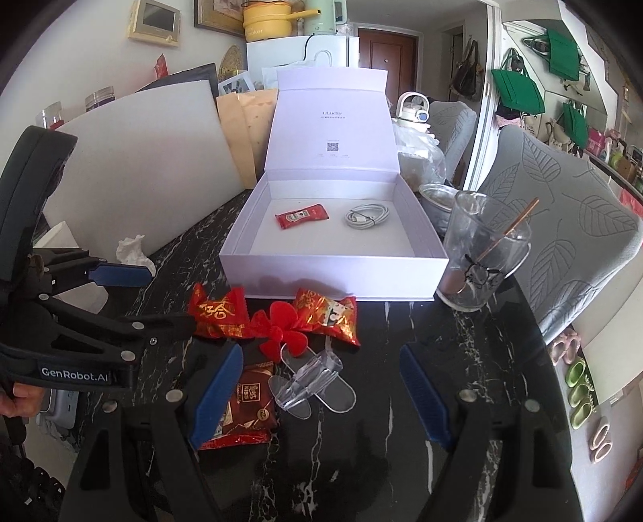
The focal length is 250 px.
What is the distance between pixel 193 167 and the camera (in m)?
0.343

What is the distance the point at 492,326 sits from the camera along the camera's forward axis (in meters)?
0.227

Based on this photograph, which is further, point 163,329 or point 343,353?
point 343,353

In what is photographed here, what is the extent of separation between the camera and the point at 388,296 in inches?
10.02

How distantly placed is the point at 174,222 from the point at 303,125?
11.06 inches

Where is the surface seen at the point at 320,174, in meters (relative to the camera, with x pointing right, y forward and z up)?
(0.002, 0.381, 0.171)

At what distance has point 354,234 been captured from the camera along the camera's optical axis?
0.337 m

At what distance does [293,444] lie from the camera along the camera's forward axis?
15.7cm

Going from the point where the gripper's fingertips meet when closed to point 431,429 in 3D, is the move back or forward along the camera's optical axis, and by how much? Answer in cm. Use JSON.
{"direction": "back", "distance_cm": 6.3}

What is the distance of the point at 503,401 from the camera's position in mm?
165

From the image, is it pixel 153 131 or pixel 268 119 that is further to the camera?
pixel 268 119

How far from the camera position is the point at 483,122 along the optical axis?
1.345 metres

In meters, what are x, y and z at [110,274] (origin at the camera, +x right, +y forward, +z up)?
(-0.167, 0.144, 0.003)

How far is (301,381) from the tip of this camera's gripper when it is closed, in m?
0.066

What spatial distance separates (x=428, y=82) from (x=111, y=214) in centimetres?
393.0

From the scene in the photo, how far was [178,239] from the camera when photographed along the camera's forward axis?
34.7cm

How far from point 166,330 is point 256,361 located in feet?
0.338

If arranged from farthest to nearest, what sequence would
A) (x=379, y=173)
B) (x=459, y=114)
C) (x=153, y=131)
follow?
(x=459, y=114)
(x=379, y=173)
(x=153, y=131)

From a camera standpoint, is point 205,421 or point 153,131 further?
point 153,131

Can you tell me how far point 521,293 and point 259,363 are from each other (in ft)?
1.123

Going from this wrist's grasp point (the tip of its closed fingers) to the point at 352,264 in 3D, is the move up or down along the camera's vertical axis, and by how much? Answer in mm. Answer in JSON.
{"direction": "up", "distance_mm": 49}

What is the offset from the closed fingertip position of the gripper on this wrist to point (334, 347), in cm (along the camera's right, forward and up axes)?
(1.3, 9.1, -2.7)

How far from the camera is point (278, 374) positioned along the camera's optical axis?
0.201 meters

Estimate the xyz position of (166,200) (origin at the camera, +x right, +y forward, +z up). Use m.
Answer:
(-0.237, 0.315, 0.120)

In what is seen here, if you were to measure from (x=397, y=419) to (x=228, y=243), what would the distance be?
0.229 meters

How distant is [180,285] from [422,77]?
4089mm

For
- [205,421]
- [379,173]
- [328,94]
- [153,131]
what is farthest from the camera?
[328,94]
